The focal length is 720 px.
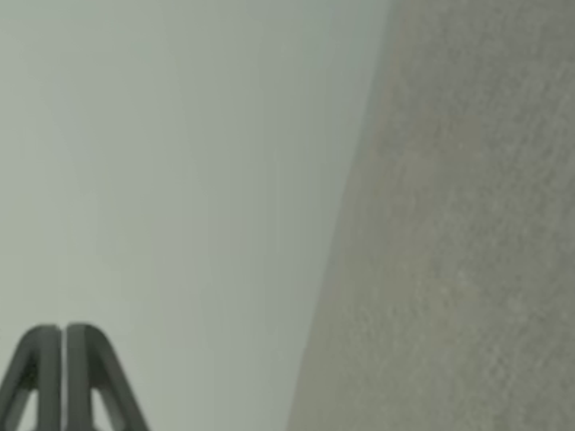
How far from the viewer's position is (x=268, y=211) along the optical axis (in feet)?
2.23

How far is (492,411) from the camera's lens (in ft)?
0.80

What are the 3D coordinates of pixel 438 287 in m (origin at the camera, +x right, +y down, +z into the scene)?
(0.051, 0.026, 0.279)

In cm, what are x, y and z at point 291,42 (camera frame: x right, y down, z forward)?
(0.0, -13.8, 61.8)

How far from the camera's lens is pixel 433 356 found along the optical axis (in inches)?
11.03

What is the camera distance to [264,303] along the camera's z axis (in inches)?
27.36

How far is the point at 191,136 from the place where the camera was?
628 millimetres

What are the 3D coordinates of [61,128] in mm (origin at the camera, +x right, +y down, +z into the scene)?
(-187, -78, 593)

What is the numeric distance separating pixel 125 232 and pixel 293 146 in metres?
0.16

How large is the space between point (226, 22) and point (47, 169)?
0.617 feet

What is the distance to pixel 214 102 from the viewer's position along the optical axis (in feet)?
2.04

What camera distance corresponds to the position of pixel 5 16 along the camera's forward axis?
0.54m

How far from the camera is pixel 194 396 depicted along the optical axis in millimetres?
691

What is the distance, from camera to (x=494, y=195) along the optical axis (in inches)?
9.93
